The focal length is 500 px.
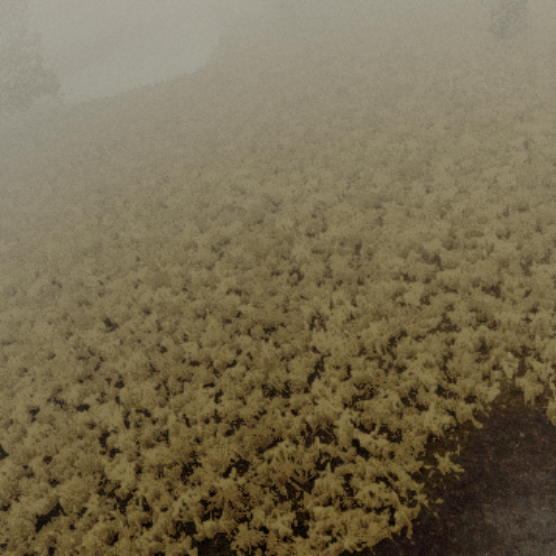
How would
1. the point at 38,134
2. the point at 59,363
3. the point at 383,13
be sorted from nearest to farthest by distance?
the point at 59,363 < the point at 38,134 < the point at 383,13

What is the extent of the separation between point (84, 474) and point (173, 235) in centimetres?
939

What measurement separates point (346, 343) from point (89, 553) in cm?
641

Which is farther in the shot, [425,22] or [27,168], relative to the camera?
[425,22]

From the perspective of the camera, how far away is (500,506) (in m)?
8.81

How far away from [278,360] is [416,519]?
4.39 metres

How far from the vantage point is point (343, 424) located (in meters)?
10.1

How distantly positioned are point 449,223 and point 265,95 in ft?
57.0

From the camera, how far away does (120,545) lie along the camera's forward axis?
29.8 feet

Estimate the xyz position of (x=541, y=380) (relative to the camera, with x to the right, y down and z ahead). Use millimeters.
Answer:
(5082, 1923, 10295)

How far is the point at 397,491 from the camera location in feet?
30.7

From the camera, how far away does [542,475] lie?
9.03 meters

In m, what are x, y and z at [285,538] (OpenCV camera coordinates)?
(0.10, 4.44, 9.22)

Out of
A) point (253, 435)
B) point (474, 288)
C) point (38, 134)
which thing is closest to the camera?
point (253, 435)

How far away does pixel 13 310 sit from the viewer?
16295 mm

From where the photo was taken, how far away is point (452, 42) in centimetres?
2613

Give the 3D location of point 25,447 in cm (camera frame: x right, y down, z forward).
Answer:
(-598, 395, 1196)

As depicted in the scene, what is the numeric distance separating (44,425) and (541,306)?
38.3 feet

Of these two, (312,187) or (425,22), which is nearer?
(312,187)

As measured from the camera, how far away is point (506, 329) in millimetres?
11229

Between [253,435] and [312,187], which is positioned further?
[312,187]

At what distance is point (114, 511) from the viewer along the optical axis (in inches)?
397
